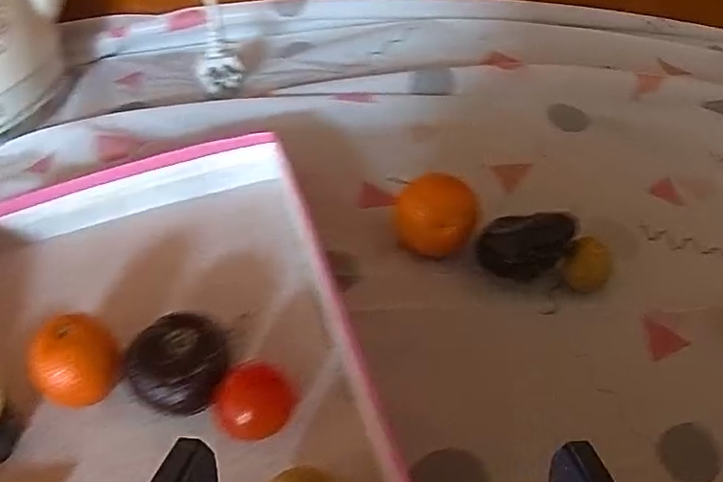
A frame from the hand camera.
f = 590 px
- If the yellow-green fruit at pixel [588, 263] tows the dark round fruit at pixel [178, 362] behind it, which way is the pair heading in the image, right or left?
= right
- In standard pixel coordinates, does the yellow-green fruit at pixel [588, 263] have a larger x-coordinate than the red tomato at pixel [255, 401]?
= yes
